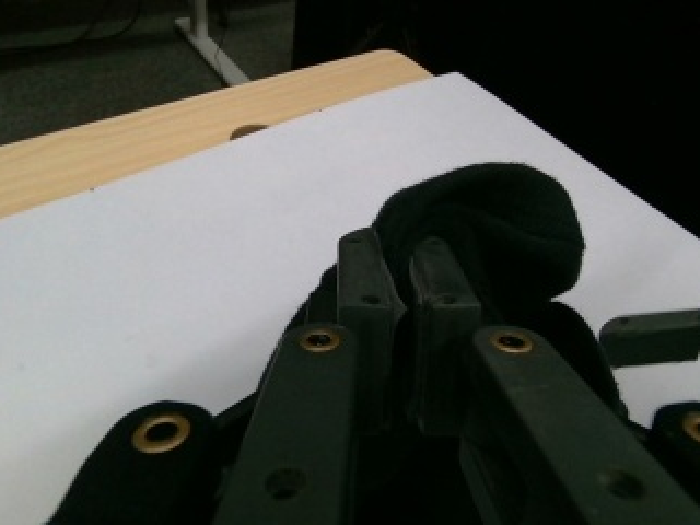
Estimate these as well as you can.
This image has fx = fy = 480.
From where this photo was taken, how far away is the surface at column 617, row 232, in m? Number only. 0.400
Compared to the surface at column 254, row 324, how much farther from the lens is the surface at column 60, row 156, in m? Number only. 0.086
I want to know how far the surface at column 53, row 204 is from the camera. Give it in m. Number only. 0.318
Please report the distance between the lens and the surface at column 106, row 294. Give it in m. Number only. 0.282
How far is the surface at column 147, row 388 from where the picture was taken, in m? Number only. 0.252
Quick one: depth of the surface at column 191, row 29, in m? Number only. 1.629
